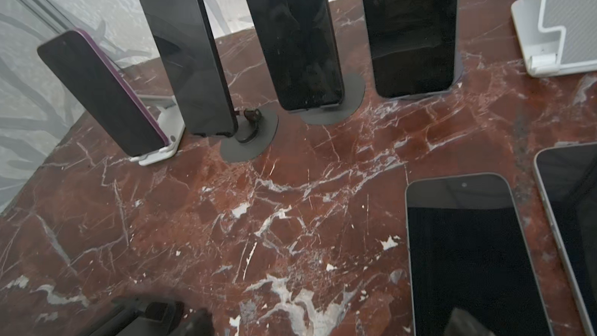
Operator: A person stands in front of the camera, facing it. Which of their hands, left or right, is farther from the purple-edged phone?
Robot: Left
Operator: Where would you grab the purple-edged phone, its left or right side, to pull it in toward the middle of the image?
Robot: Right
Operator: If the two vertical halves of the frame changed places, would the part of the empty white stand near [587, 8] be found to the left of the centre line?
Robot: Yes
